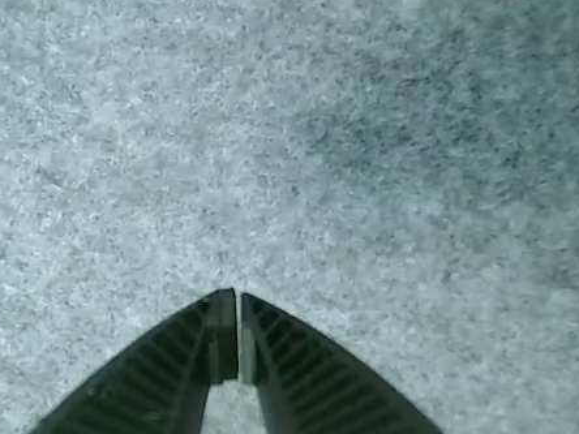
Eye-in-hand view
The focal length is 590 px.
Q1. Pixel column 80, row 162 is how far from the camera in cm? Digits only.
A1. 17.5

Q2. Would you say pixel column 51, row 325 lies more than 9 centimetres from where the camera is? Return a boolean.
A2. True

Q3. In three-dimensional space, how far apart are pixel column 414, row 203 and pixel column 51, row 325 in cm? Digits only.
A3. 12.2

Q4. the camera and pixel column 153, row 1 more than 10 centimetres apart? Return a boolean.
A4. True

